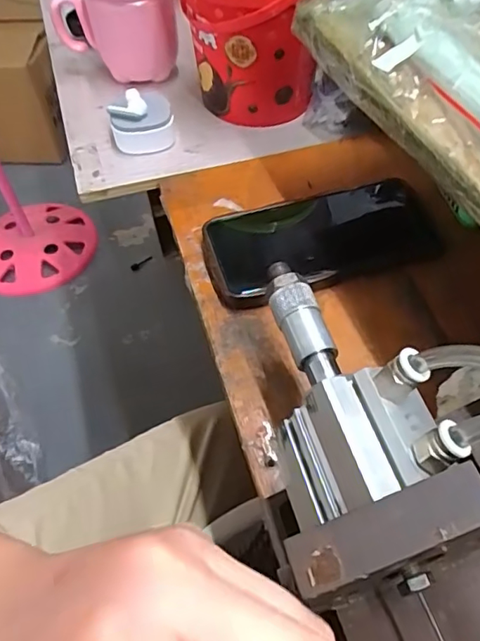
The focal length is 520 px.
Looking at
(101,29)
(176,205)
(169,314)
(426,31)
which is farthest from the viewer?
(169,314)

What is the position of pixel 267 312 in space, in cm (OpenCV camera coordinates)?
(1.9, -0.6, 34.6)

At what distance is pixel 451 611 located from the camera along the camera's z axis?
0.215m

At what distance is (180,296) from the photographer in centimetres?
122.8

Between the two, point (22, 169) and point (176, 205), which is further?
point (22, 169)

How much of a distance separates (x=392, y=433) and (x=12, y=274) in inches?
49.86

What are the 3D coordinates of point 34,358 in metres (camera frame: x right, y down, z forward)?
(-0.449, 0.081, 1.175)

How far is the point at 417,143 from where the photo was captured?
0.805ft

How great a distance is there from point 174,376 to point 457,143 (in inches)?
41.75

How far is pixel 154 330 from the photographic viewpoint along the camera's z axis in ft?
3.920

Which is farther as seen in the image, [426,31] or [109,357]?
[109,357]

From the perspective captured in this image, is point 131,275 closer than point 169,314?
No

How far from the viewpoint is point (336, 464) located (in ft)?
0.708

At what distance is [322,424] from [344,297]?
0.156 metres

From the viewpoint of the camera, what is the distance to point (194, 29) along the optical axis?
0.417 m

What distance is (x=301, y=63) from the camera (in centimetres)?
43.2

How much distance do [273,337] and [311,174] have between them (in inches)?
6.33

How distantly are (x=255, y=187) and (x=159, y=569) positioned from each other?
0.336 m

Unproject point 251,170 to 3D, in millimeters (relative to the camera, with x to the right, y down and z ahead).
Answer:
(10, -127, 432)

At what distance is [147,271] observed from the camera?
131.8 centimetres

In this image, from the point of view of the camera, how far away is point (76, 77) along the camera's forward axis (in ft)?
1.705

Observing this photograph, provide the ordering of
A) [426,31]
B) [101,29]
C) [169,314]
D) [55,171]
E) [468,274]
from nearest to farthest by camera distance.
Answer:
[426,31], [468,274], [101,29], [169,314], [55,171]

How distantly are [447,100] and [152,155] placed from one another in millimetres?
277
